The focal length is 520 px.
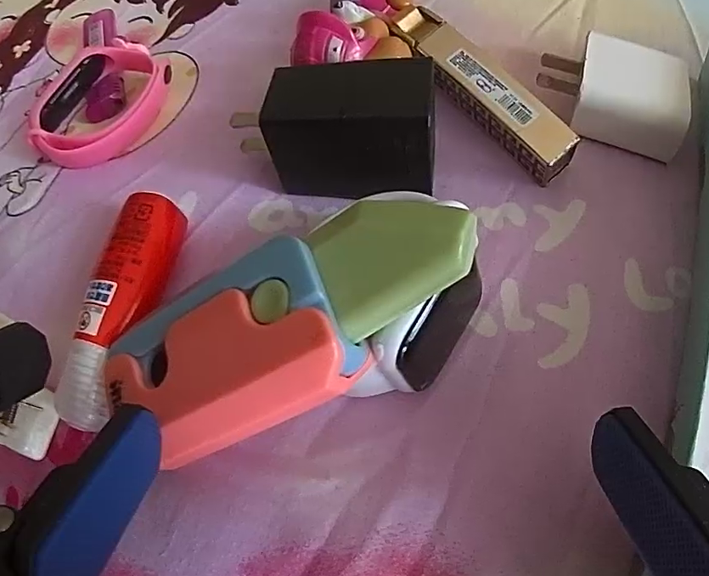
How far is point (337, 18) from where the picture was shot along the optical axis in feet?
0.519

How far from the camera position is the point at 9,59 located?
9.29 inches

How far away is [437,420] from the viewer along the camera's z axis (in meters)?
0.136

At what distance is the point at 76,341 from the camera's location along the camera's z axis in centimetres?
13.7

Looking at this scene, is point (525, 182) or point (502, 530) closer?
point (502, 530)

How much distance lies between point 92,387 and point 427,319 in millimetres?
94

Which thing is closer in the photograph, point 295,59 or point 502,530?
point 502,530

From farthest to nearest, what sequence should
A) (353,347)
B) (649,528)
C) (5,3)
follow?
1. (5,3)
2. (353,347)
3. (649,528)

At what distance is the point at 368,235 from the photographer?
0.375 ft

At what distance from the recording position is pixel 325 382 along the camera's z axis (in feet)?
0.352

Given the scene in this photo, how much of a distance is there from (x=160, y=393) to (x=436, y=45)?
0.142m

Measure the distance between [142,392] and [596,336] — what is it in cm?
12.6

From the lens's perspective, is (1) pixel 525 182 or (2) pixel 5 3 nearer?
(1) pixel 525 182

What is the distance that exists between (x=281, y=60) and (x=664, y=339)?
7.05 inches

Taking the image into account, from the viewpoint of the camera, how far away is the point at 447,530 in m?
0.122

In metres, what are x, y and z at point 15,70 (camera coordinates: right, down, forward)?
(-0.193, -0.119, 0.231)

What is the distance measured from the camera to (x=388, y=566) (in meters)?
0.119

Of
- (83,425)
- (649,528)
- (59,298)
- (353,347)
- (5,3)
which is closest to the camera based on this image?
(649,528)

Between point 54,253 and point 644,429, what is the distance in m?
0.192

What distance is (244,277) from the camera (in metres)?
0.120

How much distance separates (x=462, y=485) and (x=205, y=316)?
0.253ft

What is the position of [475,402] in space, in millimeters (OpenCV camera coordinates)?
(32, 31, 137)

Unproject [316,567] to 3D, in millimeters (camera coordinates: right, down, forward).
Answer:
(-10, 72, 120)
